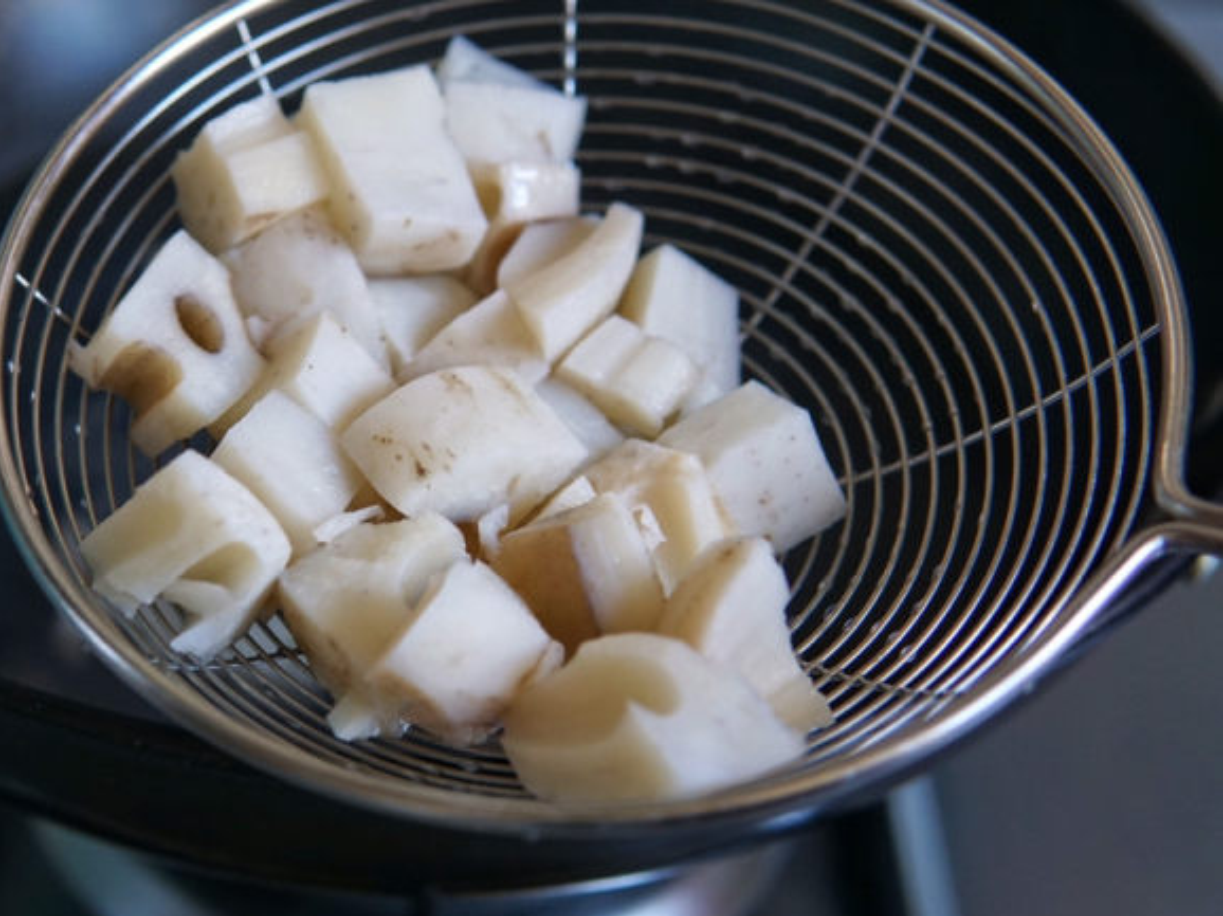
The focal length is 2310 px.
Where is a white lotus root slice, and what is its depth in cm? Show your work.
Position in the image: (640, 726)
Edge pixels: (502, 733), (792, 730)
Apparent size = √((792 - 502)² + (733 - 730)²) = 290 px
Real size ≈ 4.0 cm
Depth = focal length × real size / apparent size = 2310 × 4.0 / 290 = 31.9 cm
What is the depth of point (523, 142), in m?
0.416
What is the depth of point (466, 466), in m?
0.361
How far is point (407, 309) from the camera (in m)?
0.406
